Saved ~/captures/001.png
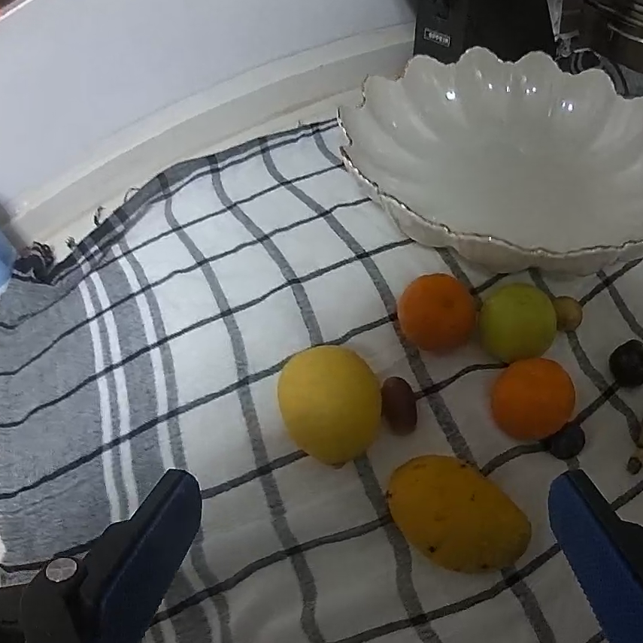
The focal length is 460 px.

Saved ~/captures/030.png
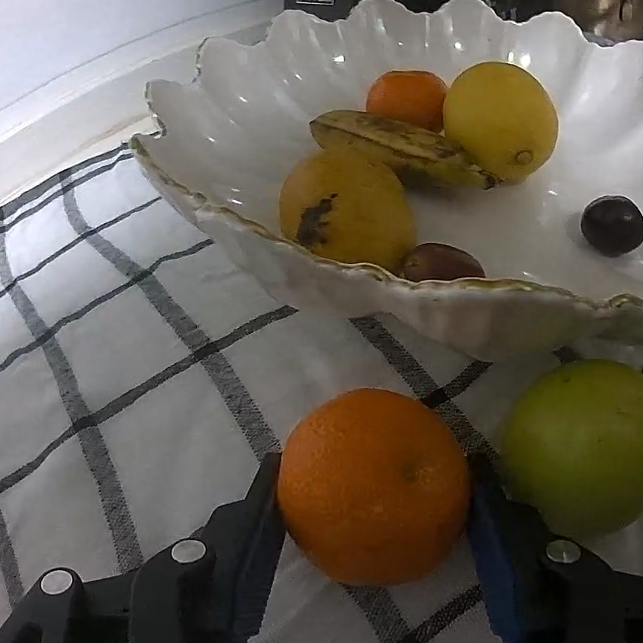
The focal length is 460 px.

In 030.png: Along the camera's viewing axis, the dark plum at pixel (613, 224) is 16.5 cm out.
